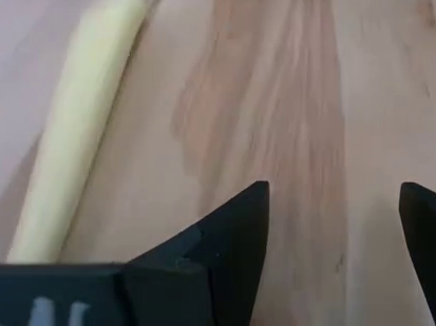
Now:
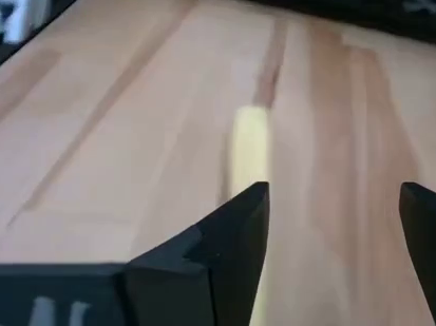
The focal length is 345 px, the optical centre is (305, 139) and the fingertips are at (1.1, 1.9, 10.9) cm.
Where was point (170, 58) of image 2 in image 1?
out of view
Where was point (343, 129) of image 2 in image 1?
[249, 25]
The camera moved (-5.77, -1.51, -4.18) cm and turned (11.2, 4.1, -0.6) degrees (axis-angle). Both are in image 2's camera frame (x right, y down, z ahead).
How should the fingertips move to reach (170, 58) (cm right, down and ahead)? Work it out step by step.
In image 1: out of view, so can't triangulate
Depth ≈ 21.2 cm
Right of the camera = (x - centre x) · depth / focal length = (170 - 305) · 21.2 / 345 = -8.3 cm
Down from the camera = (y - centre y) · depth / focal length = (58 - 139) · 21.2 / 345 = -5.0 cm
Offset = (right, down, depth) - fingertips = (-8.3, -5.0, 21.2) - (1.1, 1.9, 10.9) = (-9.4, -6.9, 10.3) cm
Would closing now pinch that exact spot? no
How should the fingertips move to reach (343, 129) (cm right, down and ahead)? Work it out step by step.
In image 1: (249, 25)
Lens distortion: small
With the camera's turn undone = (249, 25) rotated by (-11.2, -4.1, 0.6) degrees = (227, 94)
Shift in x = 227 - 343 = -116 px
Pixels from centre = 227 - 305 = -78 px
Depth = (focal length · move right - pixels from centre · move ahead) / shift = (345 · (-5.77) - (-78) · (-4.18)) / (-116) = (-1990.65 - 326.04) / (-116) = -2316.69 / (-116) = 20.0 cm
Right of the camera = (x - centre x) · depth / focal length = (343 - 305) · 20.0 / 345 = 2.2 cm
Down from the camera = (y - centre y) · depth / focal length = (129 - 139) · 20.0 / 345 = -0.6 cm
Offset = (right, down, depth) - fingertips = (2.2, -0.6, 20.0) - (1.1, 1.9, 10.9) = (1.1, -2.5, 9.1) cm
Would closing now pinch that exact spot? no
